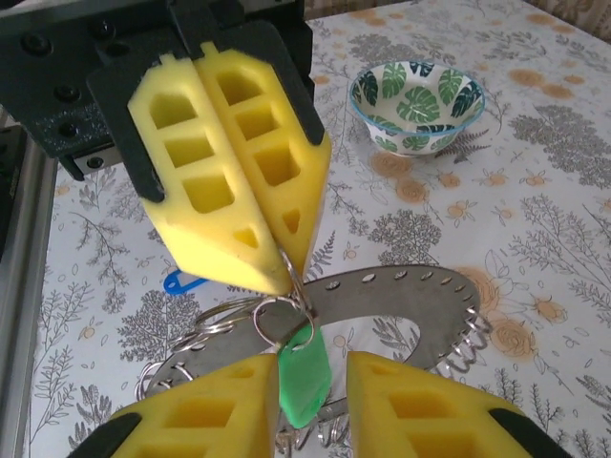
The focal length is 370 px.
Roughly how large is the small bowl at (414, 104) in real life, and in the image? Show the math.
True size: about 11.4 cm
Edge pixels: (354, 108), (483, 108)
Size in the image = 483 - 354 = 129 px
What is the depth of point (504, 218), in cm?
31.5
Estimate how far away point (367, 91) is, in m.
0.373
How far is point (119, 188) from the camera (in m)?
0.362
